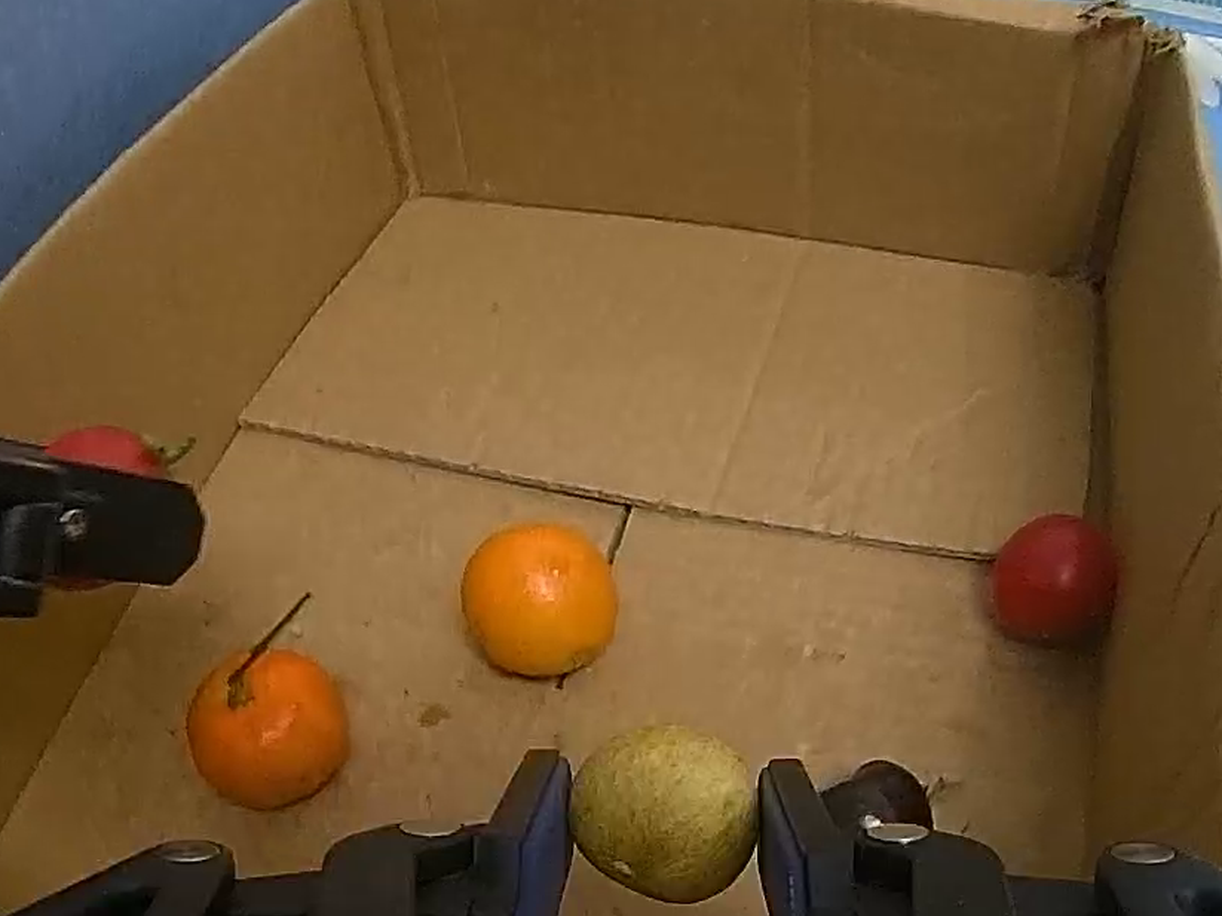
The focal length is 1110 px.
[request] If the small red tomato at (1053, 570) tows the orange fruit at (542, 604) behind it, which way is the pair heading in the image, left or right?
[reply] right
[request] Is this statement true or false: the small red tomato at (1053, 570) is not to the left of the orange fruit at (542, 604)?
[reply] true
